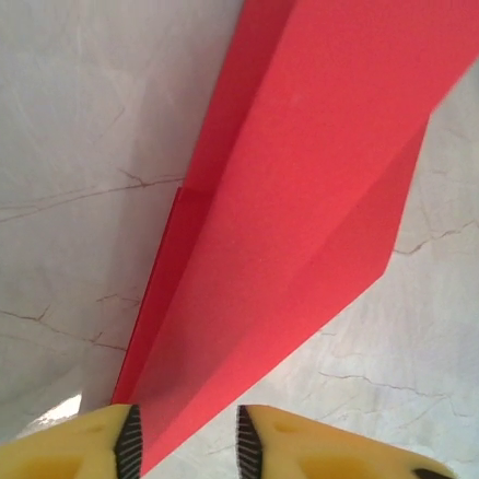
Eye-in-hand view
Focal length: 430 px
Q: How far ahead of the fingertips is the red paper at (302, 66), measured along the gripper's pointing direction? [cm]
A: around 6.5 cm
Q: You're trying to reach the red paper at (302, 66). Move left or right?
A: right
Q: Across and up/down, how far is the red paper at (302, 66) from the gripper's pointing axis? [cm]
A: right by 3.2 cm; up by 7.0 cm
